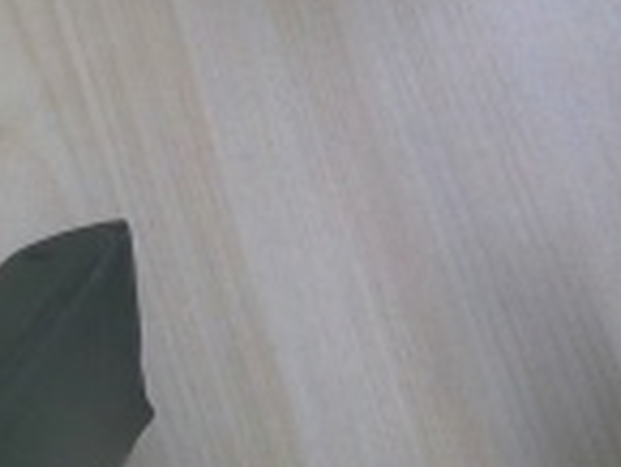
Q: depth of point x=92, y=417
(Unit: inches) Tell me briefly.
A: The range from the camera to point x=92, y=417 is 3.5 in.
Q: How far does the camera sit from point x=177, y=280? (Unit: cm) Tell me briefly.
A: Point x=177, y=280 is at a depth of 17.0 cm.
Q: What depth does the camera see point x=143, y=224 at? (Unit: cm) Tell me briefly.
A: Measured from the camera, point x=143, y=224 is 17.4 cm away.
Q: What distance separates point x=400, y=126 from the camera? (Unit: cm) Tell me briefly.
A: Point x=400, y=126 is at a depth of 17.1 cm.
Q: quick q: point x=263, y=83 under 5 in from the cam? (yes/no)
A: no
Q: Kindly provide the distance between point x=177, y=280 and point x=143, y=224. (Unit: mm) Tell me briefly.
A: The distance separating point x=177, y=280 and point x=143, y=224 is roughly 13 mm.
